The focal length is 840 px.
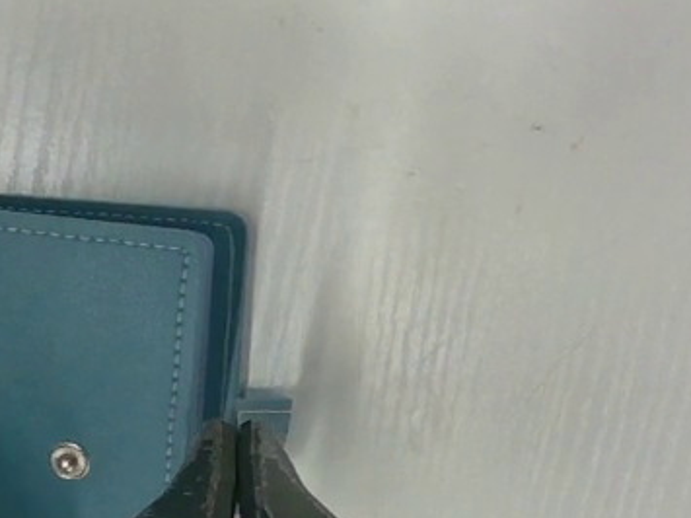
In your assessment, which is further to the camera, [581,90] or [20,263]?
[581,90]

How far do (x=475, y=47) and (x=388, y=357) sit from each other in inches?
2.75

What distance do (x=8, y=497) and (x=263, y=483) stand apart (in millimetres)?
95

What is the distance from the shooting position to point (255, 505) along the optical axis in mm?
99

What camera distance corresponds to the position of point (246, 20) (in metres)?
0.18

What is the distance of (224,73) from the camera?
185 millimetres

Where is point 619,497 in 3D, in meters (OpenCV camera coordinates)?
(0.064, 0.057, 0.203)

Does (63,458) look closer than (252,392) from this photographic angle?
Yes

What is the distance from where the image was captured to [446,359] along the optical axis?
19.6 centimetres

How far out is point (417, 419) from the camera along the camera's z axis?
197 mm

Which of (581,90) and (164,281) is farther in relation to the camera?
(581,90)

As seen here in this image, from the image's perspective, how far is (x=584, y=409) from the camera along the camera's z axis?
0.20m

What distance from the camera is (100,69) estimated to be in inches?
7.20

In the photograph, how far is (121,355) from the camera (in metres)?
0.17

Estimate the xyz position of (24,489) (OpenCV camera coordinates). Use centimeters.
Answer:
(-7.0, 5.0, 17.3)

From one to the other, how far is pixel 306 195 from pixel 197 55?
3.8 centimetres

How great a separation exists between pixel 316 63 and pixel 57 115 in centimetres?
5.8

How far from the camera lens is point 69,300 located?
167 mm

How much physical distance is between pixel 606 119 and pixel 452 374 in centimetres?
6.4

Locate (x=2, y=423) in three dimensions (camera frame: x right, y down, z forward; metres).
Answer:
(-0.074, 0.035, 0.172)

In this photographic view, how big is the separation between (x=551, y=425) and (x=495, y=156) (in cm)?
6.3
